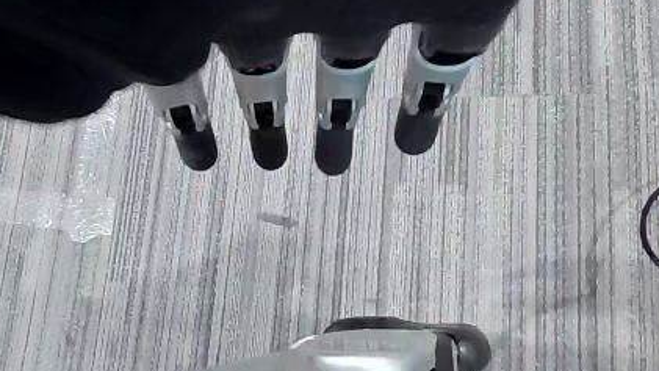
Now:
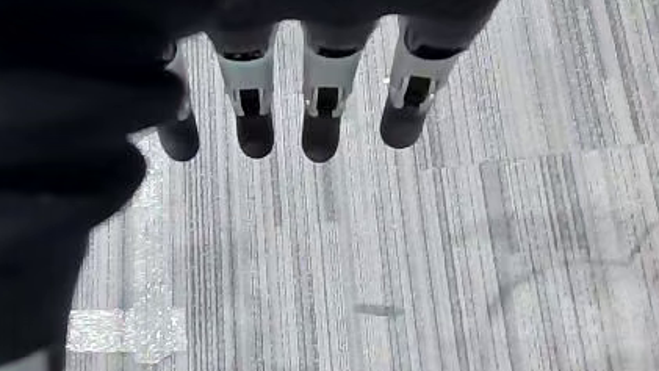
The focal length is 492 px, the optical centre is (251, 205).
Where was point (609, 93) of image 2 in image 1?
[518, 45]
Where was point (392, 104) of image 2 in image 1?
on the gripper
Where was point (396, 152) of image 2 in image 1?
[314, 80]
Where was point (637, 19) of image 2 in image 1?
out of view
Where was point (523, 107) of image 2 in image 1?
hidden
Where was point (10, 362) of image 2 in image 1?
on the gripper
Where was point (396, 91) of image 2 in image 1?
on the gripper
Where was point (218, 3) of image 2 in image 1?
on the gripper
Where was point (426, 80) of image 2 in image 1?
on the gripper
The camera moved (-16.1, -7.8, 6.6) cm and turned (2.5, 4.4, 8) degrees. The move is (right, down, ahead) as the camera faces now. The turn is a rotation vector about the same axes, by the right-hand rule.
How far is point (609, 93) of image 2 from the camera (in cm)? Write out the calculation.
In image 1: (518, 45)
Lens distortion: small
Without the rotation = (518, 45) rotated by (-2.5, -4.4, -8) degrees = (446, 42)
Shift in x = 446 − 609 = -163 px
Pixels from centre = 446 − 251 = 195 px
Depth = (focal length × move right − pixels from centre × move ahead) ÷ shift = (492 × (-16.1) − 195 × 6.6) ÷ (-163) = (-7921.2 − 1287) ÷ (-163) = -9208.2 ÷ (-163) = 56.5 cm
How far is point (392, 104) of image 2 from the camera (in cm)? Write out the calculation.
In image 1: it moves with the camera, so can't triangulate
Depth by eye ≈ 16.4 cm
